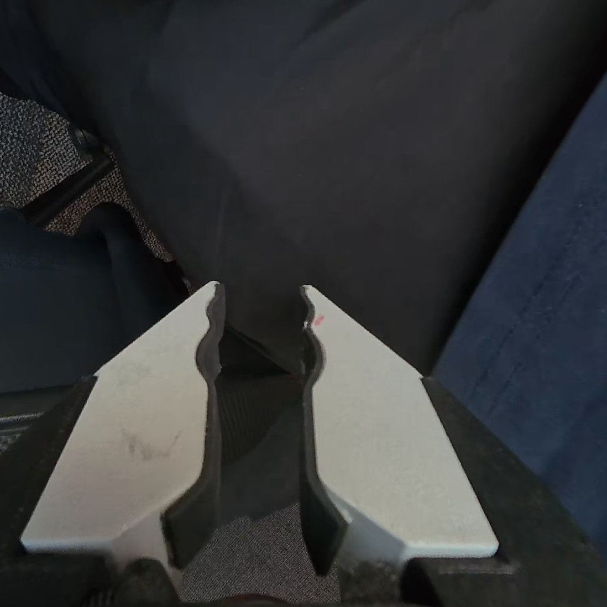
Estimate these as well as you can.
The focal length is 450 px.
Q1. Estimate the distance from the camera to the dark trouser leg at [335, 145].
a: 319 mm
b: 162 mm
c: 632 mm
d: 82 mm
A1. b

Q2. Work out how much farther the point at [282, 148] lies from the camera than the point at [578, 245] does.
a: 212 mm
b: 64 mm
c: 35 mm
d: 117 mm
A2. b

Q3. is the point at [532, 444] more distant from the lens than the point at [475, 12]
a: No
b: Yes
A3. a

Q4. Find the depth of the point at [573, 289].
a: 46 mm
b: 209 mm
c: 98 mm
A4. c

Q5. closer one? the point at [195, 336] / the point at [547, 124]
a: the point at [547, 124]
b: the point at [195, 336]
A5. b

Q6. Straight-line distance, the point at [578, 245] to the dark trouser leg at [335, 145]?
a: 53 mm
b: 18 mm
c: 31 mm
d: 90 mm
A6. d

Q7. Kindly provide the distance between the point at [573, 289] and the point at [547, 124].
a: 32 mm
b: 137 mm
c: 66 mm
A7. c

